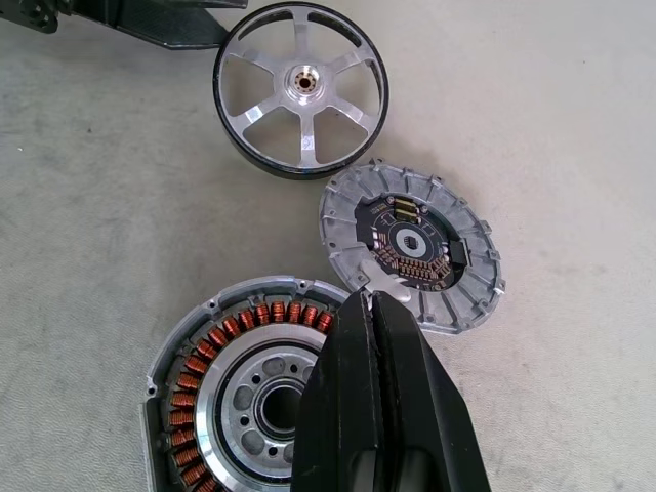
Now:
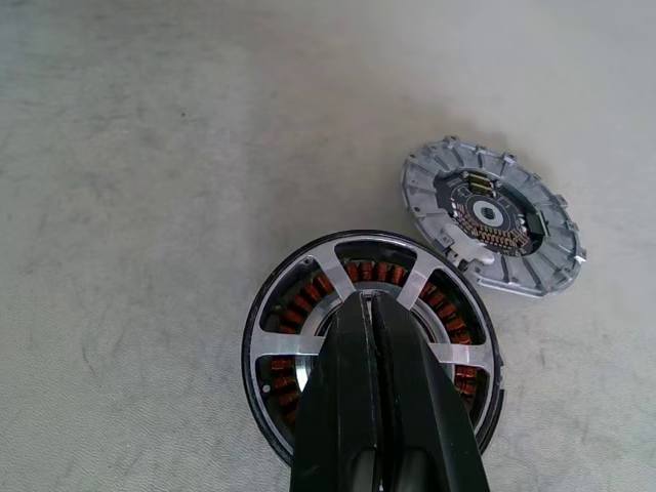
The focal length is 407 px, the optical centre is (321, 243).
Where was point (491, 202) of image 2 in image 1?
[415, 230]
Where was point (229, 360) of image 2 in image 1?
[131, 408]
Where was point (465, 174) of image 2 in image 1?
[390, 200]
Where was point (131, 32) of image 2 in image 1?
[32, 32]
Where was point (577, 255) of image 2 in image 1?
[496, 287]
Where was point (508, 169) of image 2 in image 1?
[435, 193]
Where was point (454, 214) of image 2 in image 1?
[375, 246]
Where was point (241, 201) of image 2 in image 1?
[152, 229]
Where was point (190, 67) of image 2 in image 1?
[100, 75]
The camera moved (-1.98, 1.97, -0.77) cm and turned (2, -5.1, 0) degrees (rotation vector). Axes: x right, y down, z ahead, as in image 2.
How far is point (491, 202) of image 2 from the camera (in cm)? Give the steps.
Match in image 1: (415, 230)
Lens distortion: small
Without the rotation = (415, 230) rotated by (-2, 5.1, 0) degrees = (454, 244)
Shift in y = 244 - 202 = 42 px
Pixels from centre = 244 - 243 = 1 px
Depth = (focal length × move down - pixels from centre × move ahead) / shift = (407 × 1.97 - 1 × (-0.77)) / 42 = (801.79 - (-0.77)) / 42 = 802.56 / 42 = 19.1 cm
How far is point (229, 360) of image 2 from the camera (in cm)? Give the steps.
Match in image 1: (131, 408)
Lens distortion: small
Without the rotation = (131, 408) rotated by (-2, 5.1, 0) degrees = (171, 418)
Shift in x = 171 - 229 = -58 px
Pixels from centre = 171 - 321 = -150 px
Depth = (focal length × move right - pixels from centre × move ahead) / shift = (407 × (-1.98) - (-150) × (-0.77)) / (-58) = (-805.86 - 115.5) / (-58) = -921.36 / (-58) = 15.9 cm
